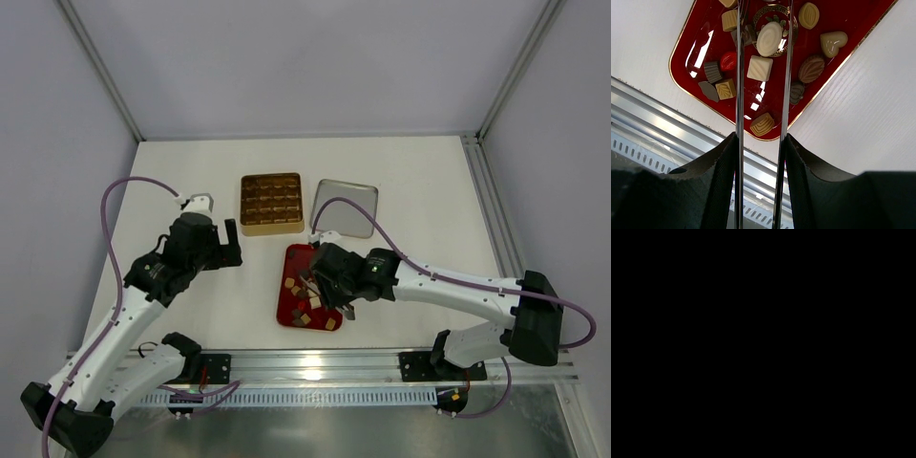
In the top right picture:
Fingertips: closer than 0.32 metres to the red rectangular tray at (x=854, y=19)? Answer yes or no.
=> Yes.
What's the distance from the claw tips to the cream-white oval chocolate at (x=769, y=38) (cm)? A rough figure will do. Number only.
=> 11
